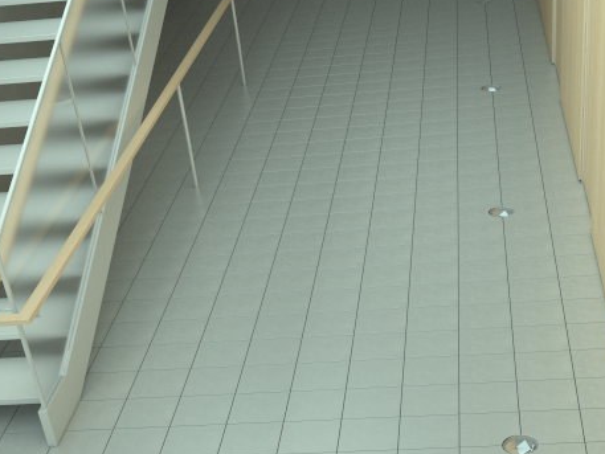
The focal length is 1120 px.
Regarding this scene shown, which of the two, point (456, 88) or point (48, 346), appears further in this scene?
point (456, 88)

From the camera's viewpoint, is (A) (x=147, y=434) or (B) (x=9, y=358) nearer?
(A) (x=147, y=434)

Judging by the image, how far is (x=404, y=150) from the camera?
992cm

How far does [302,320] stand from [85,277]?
1.35 metres

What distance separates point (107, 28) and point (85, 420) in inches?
112

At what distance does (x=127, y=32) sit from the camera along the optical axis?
8589 millimetres

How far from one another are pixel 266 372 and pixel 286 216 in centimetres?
236

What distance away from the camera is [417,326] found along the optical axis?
704 cm

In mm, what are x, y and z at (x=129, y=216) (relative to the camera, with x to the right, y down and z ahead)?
(-1351, -56, 9254)

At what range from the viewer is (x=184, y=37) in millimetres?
14133

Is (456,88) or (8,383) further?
(456,88)

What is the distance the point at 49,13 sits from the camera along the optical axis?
11.7 metres

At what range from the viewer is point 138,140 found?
807cm

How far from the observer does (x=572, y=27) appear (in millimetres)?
9327

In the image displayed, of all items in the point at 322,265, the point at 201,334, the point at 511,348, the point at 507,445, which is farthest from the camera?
the point at 322,265

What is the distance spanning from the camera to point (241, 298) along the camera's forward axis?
768cm

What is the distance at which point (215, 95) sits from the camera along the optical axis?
39.1 ft

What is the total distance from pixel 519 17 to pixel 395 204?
5188 millimetres

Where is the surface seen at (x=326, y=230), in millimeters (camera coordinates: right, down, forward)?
(176, 39, 8560)

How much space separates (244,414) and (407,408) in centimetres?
92

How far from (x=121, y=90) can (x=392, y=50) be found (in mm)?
5002

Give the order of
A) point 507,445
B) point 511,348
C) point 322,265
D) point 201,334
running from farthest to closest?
point 322,265 → point 201,334 → point 511,348 → point 507,445

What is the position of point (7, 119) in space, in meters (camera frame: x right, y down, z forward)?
(-2.05, -0.69, 8.48)
